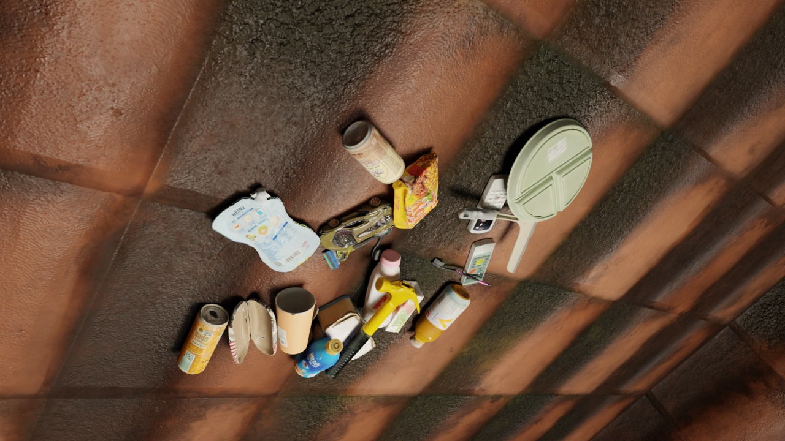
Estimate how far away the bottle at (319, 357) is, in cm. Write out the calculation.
Edges: (298, 375), (338, 339)
Real size ≈ 11.4 cm
Apparent size = √((338 − 298)² + (375 − 339)²) = 54 px
Focal length ≈ 560 px
Depth = focal length × real size / apparent size = 560 × 11.4 / 54 = 118.2 cm
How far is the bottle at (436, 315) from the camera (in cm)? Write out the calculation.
Edges: (464, 288), (413, 346)
Real size ≈ 18.7 cm
Apparent size = √((464 − 413)² + (346 − 288)²) = 77 px
Depth = focal length × real size / apparent size = 560 × 18.7 / 77 = 136.0 cm
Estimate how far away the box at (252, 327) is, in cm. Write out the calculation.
Edges: (241, 301), (241, 363)
Real size ≈ 12.4 cm
Apparent size = 363 − 301 = 62 px
Depth = focal length × real size / apparent size = 560 × 12.4 / 62 = 112.0 cm
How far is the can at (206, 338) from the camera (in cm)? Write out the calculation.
Edges: (219, 305), (185, 373)
Real size ≈ 14.5 cm
Apparent size = √((219 − 185)² + (373 − 305)²) = 76 px
Depth = focal length × real size / apparent size = 560 × 14.5 / 76 = 106.8 cm
